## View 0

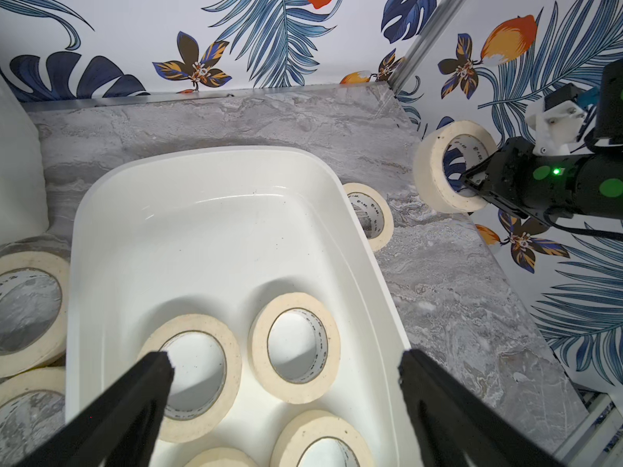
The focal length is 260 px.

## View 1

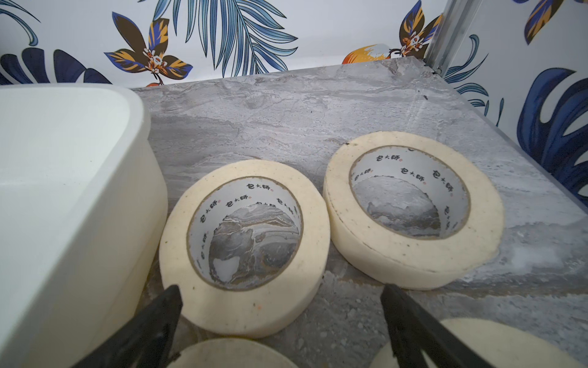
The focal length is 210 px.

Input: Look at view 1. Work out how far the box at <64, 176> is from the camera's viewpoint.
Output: Roughly 235 mm from the viewpoint.
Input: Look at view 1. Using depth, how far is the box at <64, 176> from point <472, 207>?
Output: Roughly 391 mm.
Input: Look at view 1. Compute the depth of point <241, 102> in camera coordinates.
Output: It's 316 mm away.
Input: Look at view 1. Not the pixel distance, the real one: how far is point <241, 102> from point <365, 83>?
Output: I get 199 mm.
